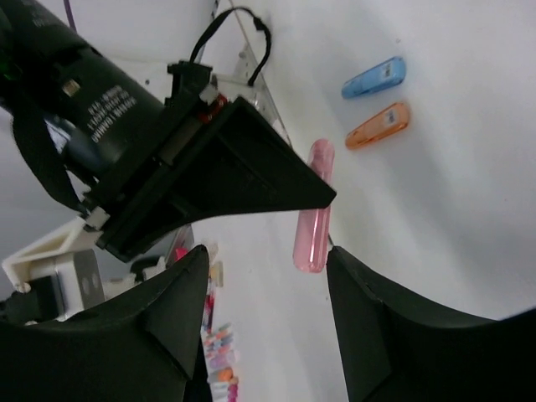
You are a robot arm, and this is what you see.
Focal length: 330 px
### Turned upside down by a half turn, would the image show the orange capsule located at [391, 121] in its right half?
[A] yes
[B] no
[B] no

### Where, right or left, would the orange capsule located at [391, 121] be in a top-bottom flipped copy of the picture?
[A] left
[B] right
[B] right

